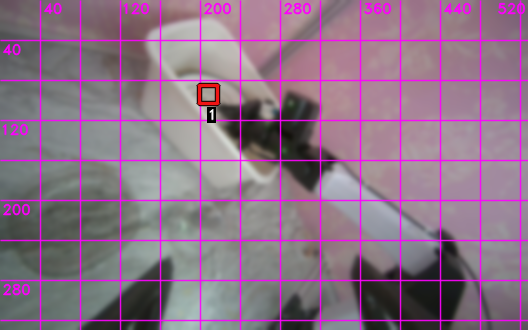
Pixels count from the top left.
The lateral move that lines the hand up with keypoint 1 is 0.127m left.
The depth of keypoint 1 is 0.462m.
